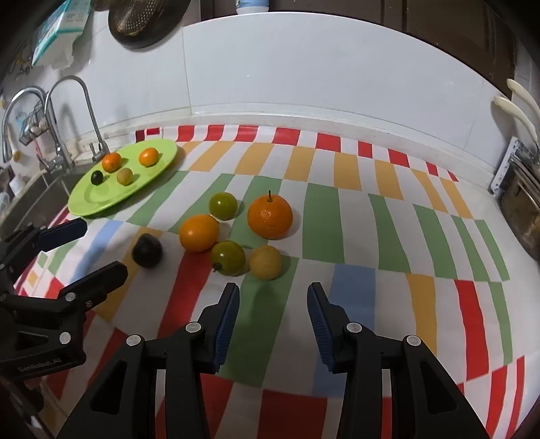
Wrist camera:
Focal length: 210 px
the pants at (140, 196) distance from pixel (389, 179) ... not in frame
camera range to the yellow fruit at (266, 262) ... 15.1cm
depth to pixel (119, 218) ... 21.3cm
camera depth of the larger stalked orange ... 17.5cm
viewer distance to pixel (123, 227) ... 20.3cm
